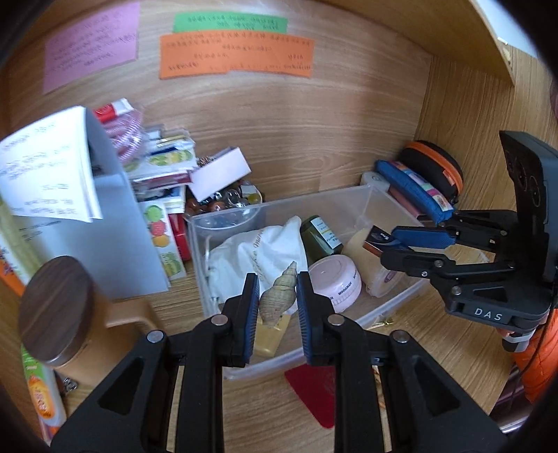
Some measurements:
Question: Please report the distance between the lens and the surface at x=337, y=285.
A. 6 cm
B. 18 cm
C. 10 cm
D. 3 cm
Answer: B.

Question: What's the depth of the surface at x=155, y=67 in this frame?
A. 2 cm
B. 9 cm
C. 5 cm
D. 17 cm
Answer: D.

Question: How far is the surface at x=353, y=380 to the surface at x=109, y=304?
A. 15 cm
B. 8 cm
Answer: A.

